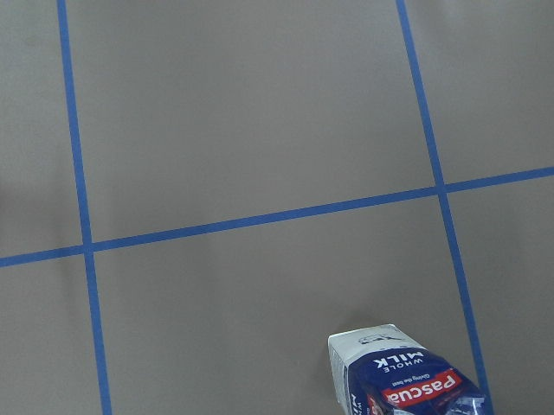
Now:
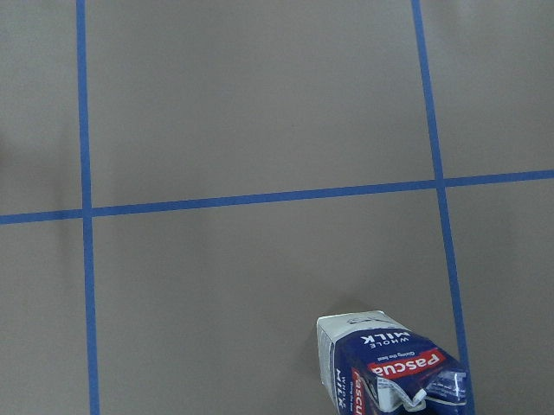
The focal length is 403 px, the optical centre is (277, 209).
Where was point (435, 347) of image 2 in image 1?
[450, 367]
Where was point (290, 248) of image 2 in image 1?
[295, 267]
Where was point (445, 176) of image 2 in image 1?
[445, 182]
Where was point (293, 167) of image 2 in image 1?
[291, 185]
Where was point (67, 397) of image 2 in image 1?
out of view
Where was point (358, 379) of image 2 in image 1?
[375, 405]
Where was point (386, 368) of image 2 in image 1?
[402, 394]
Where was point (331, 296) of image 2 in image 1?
[340, 313]
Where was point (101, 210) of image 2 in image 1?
[102, 244]
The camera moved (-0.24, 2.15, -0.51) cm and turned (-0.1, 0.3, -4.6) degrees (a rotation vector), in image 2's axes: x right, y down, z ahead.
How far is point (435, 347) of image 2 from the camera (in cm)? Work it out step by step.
Same point in image 1: (450, 367)
Lens distortion: small
With the camera's turn undone = (450, 367) rotated by (0.1, -0.3, 4.6) degrees = (434, 379)
Disparity in y = 379 - 347 = 32 px
Pixels from centre = 379 - 209 = 170 px
Depth = (focal length * move down - pixels from centre * move ahead) / disparity = (403 * 2.15 - 170 * (-0.51)) / 32 = (866.45 - (-86.7)) / 32 = 953.15 / 32 = 29.8 cm
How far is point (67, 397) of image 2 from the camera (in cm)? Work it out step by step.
Same point in image 1: out of view, so can't triangulate
Estimated depth ~ 42.8 cm
